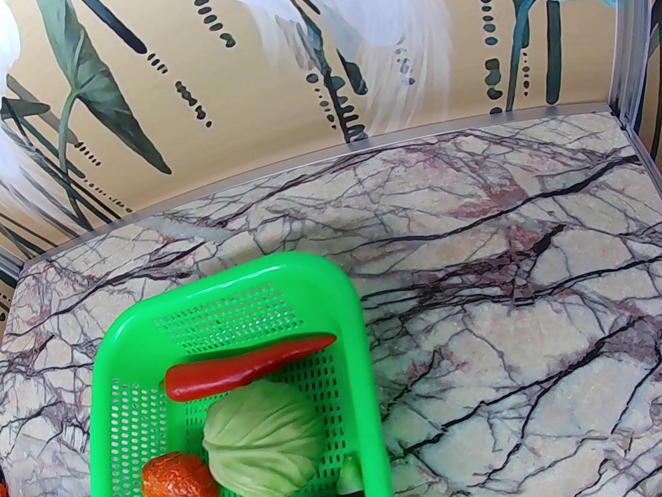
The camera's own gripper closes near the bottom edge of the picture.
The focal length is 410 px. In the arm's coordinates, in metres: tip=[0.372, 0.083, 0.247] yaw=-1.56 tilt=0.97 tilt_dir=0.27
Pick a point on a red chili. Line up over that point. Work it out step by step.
Red chili: at (209, 377)
Spot straight below the gripper: (414, 468)
Offset right in the image ~ -0.182 m
Offset up in the image ~ 0.091 m
Image right, in the arm's axes = (cos(yaw), sin(yaw)) = (cos(-1.56), sin(-1.56)) = (0.011, -1.000)
Image up, in the arm's axes = (-sin(yaw), cos(yaw)) = (1.000, 0.011)
Move = offset right * image right + offset up * image up = -0.182 * (0.011, -1.000) + 0.091 * (1.000, 0.011) = (0.089, 0.183) m
New position = tip + move = (0.372, 0.083) + (0.089, 0.183) = (0.461, 0.266) m
Length of the move = sqrt(0.089**2 + 0.183**2) = 0.203 m
Lined up before moving (within 0.02 m)? 0.203 >= 0.02, so no
